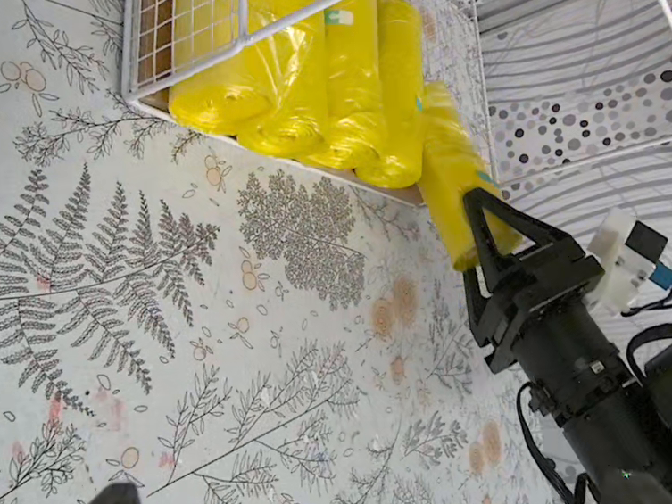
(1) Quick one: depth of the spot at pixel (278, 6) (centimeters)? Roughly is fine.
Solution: Close to 32 cm.
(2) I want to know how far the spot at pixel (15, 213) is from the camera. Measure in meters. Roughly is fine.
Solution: It's roughly 0.25 m from the lens.
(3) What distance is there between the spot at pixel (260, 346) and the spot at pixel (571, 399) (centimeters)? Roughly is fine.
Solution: They're about 19 cm apart.
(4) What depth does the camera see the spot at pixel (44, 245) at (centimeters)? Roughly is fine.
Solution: I'd estimate 26 cm.
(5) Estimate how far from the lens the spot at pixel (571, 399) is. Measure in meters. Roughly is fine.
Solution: It's roughly 0.38 m from the lens.
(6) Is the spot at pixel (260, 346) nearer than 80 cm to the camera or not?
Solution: Yes.
